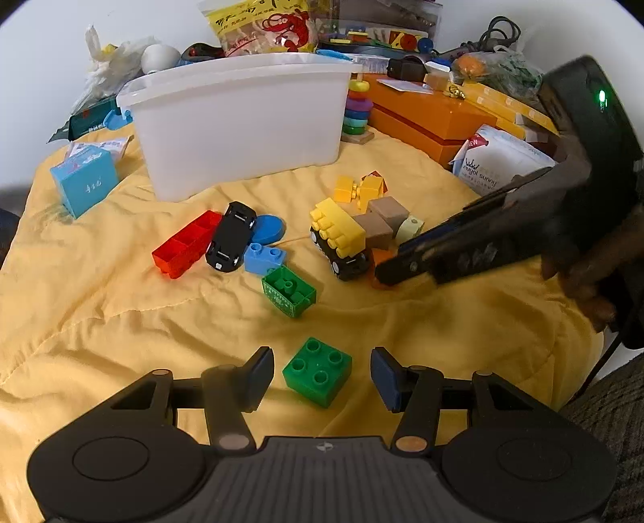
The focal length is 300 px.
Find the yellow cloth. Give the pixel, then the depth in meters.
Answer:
(100, 305), 0.199 meters

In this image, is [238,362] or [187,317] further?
[187,317]

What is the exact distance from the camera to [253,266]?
0.746ft

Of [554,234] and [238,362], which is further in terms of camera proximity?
[238,362]

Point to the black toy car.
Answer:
[231, 237]

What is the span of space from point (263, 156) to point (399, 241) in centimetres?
18.0

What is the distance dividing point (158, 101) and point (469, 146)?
34.9cm

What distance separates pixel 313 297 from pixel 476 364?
0.416 ft

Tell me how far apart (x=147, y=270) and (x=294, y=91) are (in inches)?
8.94

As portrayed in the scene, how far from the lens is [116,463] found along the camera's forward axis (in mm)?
42

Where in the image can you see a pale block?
(410, 228)

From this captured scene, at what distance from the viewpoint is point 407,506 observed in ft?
0.129

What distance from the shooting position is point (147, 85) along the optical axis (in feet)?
0.928

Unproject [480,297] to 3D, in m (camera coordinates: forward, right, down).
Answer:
(0.227, 0.133, 0.009)

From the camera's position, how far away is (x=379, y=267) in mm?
207

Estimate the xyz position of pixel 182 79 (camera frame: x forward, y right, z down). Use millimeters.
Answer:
(197, -123, -182)

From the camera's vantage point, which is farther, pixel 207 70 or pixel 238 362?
pixel 207 70

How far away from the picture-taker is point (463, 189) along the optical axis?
0.334m

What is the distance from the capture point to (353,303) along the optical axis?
0.220m

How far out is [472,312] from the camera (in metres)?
0.218
